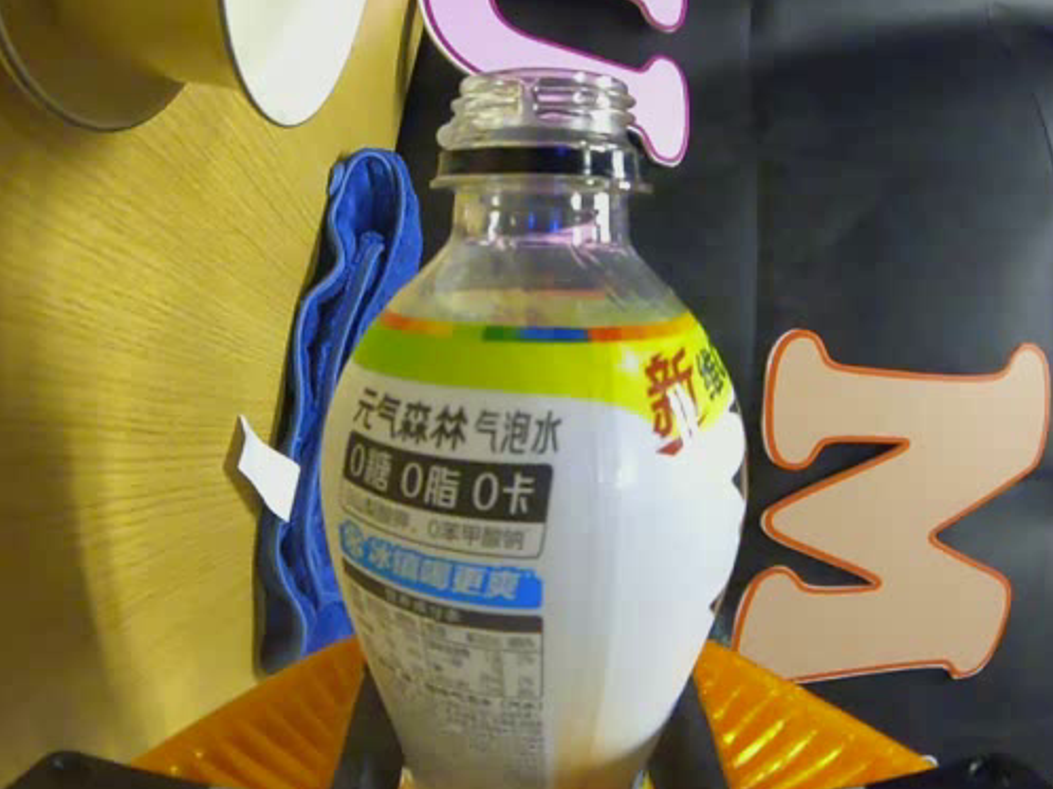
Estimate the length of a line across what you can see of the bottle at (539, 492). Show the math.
Real span ≈ 5.3 cm
Endpoints: (324, 492), (741, 492)
Apparent span = 741 − 324 = 417 px
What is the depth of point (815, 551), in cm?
53.4
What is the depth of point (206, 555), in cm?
23.7
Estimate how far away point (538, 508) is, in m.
0.07
